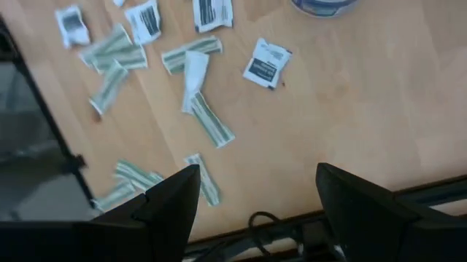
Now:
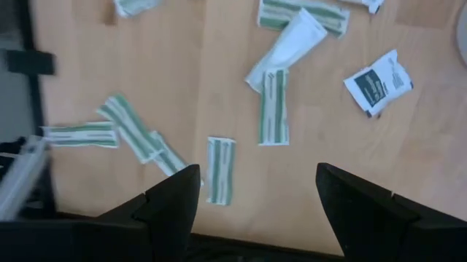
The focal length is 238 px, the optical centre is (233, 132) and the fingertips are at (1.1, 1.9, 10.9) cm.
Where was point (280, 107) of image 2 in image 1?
[212, 116]
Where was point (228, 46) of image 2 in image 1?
[161, 97]
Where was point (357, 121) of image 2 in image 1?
[269, 96]
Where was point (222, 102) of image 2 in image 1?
[178, 131]
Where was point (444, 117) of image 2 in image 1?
[329, 59]
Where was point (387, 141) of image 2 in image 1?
[301, 97]
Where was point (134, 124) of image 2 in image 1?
[138, 173]
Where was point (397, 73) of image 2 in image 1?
[272, 50]
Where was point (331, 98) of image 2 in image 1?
[242, 91]
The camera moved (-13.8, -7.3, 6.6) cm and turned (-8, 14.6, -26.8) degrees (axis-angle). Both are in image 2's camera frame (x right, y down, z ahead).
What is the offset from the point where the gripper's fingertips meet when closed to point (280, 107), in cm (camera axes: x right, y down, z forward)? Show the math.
Match in image 1: (212, 116)
Lens distortion: small
Corrected for the turn = (212, 116) rotated by (8, -14.6, 26.8) degrees = (168, 58)
Disparity in x = 168 - 280 = -112 px
Pixels from centre = 168 - 233 = -65 px
Depth = (focal length · move right - pixels from centre · move ahead) / disparity = (238 · (-13.8) - (-65) · 6.6) / (-112) = (-3284.4 - (-429)) / (-112) = -2855.4 / (-112) = 25.5 cm
Right of the camera = (x - centre x) · depth / focal length = (280 - 233) · 25.5 / 238 = 5.0 cm
Down from the camera = (y - centre y) · depth / focal length = (107 - 132) · 25.5 / 238 = -2.7 cm
Offset = (right, down, depth) - fingertips = (5.0, -2.7, 25.5) - (1.1, 1.9, 10.9) = (3.9, -4.6, 14.6) cm
Would closing now pinch that exact spot? no
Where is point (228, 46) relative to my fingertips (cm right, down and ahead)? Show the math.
Match in image 1: (161, 97)
Lens distortion: small
Corrected for the turn = (161, 97) rotated by (8, -14.6, 26.8) degrees = (122, 8)
Disparity in x = 122 - 228 = -106 px
Pixels from centre = 122 - 233 = -111 px
Depth = (focal length · move right - pixels from centre · move ahead) / disparity = (238 · (-13.8) - (-111) · 6.6) / (-106) = (-3284.4 - (-732.6)) / (-106) = -2551.8 / (-106) = 24.1 cm
Right of the camera = (x - centre x) · depth / focal length = (228 - 233) · 24.1 / 238 = -0.5 cm
Down from the camera = (y - centre y) · depth / focal length = (46 - 132) · 24.1 / 238 = -8.7 cm
Offset = (right, down, depth) - fingertips = (-0.5, -8.7, 24.1) - (1.1, 1.9, 10.9) = (-1.6, -10.6, 13.2) cm
Would closing now pinch that exact spot? no
